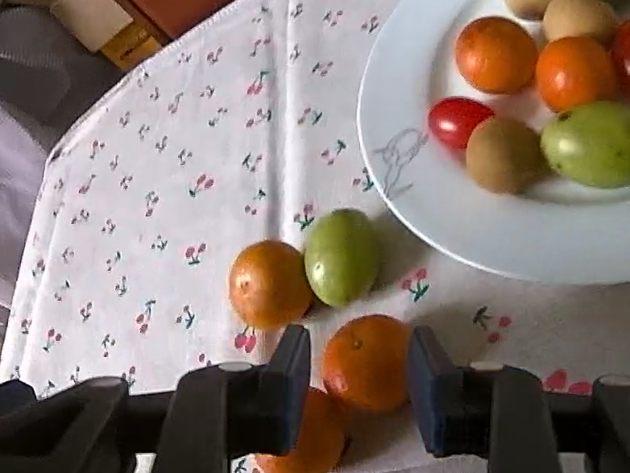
**Question:** Looking at the gripper camera image, is the green fruit @ [343, 259] narrower than 6.2 cm? (Y/N)
**Answer:** Y

**Question:** To end up at the white plate @ [522, 250], should the green fruit @ [343, 259] be nudged left or right?
**Answer:** Right

**Question:** which way does the white plate @ [522, 250] need to move to get to the small orange @ [365, 361]? left or right?
**Answer:** Left

